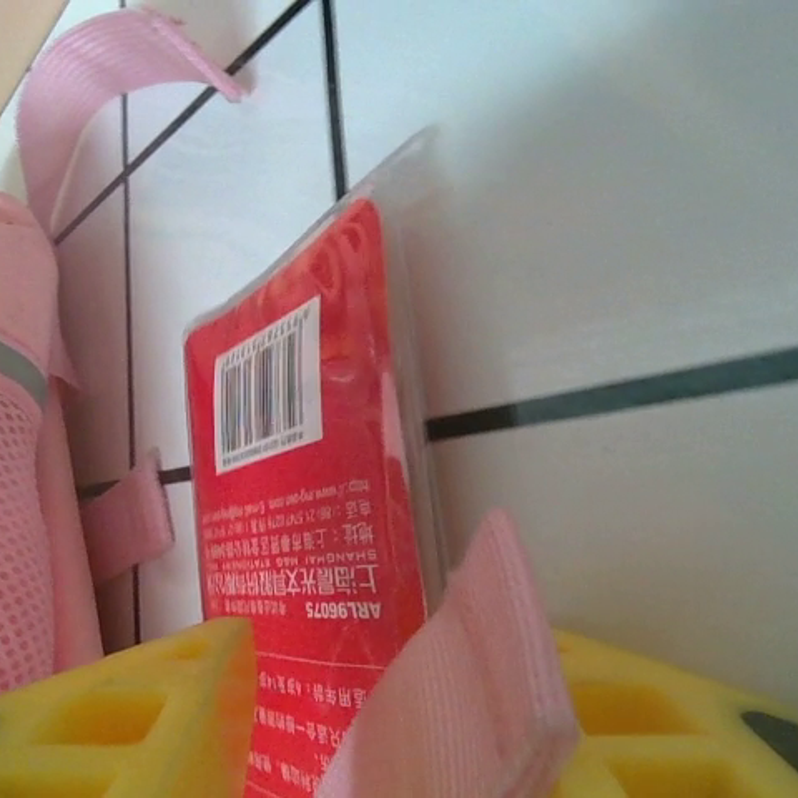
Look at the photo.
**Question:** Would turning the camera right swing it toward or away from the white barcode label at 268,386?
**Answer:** away from

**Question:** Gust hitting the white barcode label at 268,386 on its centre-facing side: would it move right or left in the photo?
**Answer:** left

